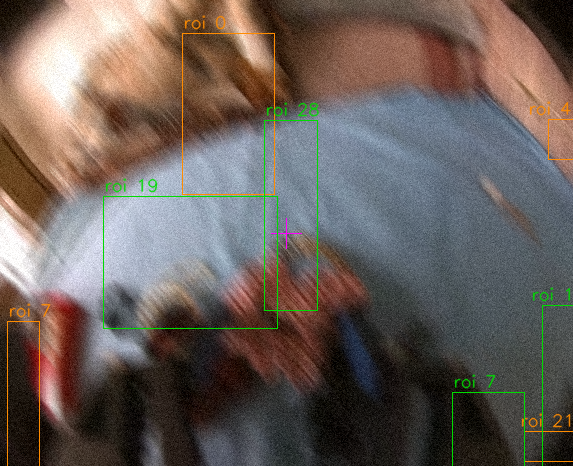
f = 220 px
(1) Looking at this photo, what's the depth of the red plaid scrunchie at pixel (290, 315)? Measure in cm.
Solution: 11.6 centimeters
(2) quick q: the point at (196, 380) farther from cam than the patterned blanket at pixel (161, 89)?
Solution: no
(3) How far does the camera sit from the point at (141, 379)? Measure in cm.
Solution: 5.6 centimeters
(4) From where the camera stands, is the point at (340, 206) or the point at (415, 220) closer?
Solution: the point at (415, 220)
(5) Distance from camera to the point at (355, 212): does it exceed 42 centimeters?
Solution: no
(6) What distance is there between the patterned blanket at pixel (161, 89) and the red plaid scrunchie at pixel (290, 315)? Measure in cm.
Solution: 36.0 centimeters
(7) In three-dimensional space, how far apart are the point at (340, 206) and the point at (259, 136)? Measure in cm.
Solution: 17.7 centimeters
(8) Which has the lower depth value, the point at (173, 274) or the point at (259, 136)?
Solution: the point at (173, 274)
